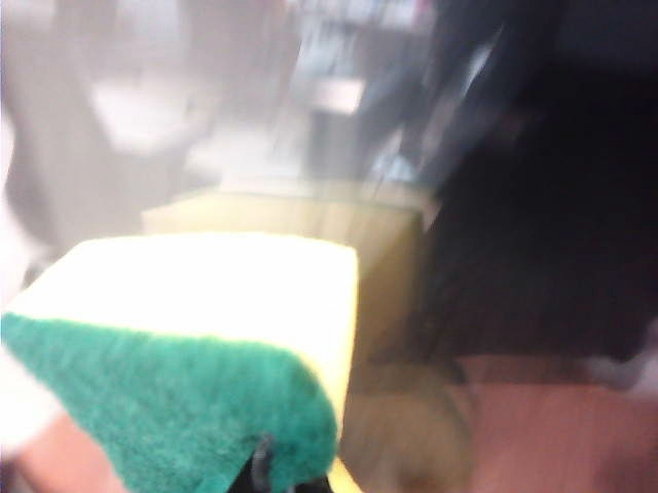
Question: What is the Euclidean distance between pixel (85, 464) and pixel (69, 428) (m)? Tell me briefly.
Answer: Pixel (85, 464) and pixel (69, 428) sit about 0.053 meters from each other.

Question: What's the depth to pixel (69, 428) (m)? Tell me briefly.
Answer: The distance from the camera to pixel (69, 428) is 0.513 meters.

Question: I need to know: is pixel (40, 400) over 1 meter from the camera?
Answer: Nope.

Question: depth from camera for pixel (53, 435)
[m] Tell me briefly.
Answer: Pixel (53, 435) has a depth from the camera of 0.504 meters.

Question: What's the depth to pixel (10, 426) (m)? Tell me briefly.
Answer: Along the camera's viewing axis, pixel (10, 426) is 0.502 meters out.

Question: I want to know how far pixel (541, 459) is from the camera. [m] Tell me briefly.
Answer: Pixel (541, 459) has a depth from the camera of 0.530 meters.

